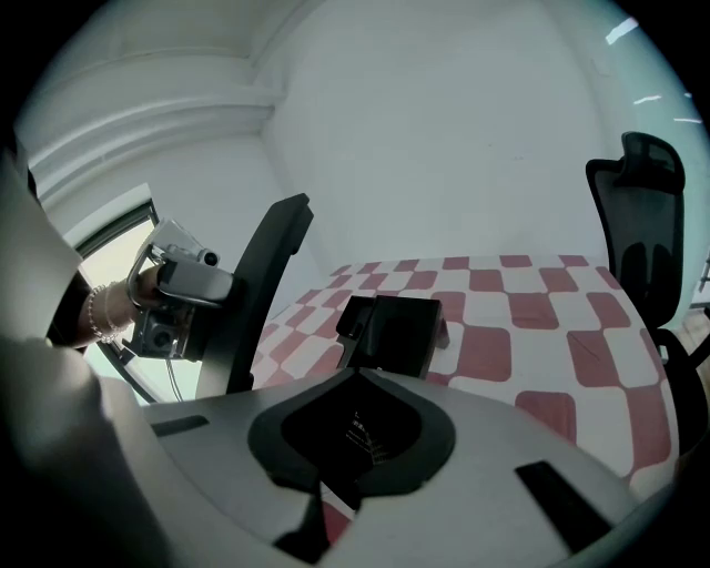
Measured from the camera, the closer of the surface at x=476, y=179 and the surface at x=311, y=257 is the surface at x=476, y=179.
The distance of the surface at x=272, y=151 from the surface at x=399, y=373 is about 182 cm.
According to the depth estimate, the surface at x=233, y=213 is 106 cm from the camera.
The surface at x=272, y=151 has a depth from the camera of 118 cm.
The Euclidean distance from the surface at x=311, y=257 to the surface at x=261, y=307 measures 164 cm.
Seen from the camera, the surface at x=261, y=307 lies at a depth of 10 cm.
